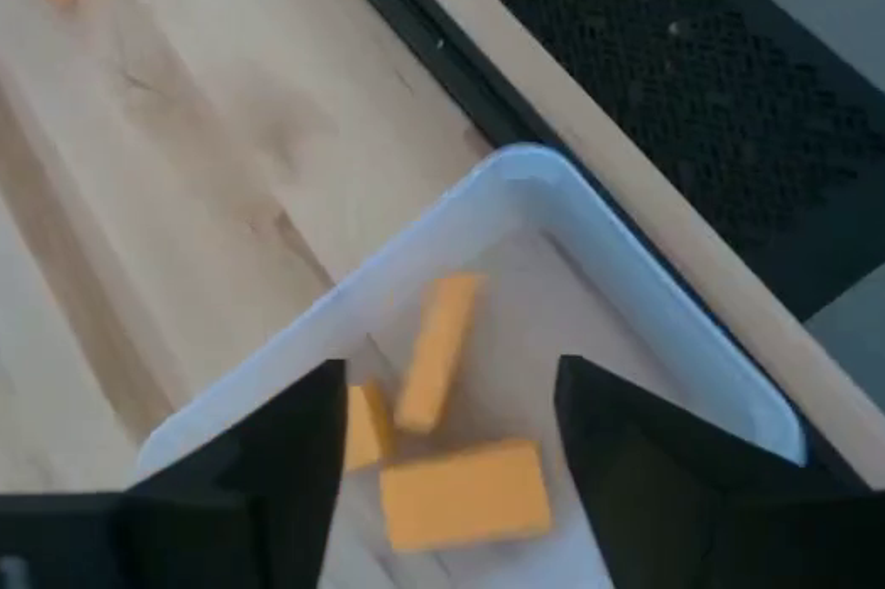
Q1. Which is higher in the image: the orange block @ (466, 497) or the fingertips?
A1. The fingertips.

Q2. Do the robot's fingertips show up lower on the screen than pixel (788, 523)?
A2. No.

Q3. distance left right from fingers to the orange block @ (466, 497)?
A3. 1.4 centimeters to the right.

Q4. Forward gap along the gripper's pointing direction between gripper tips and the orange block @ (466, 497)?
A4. Approx. 6.5 centimeters.

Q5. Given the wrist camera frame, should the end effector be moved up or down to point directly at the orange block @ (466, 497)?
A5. Down.

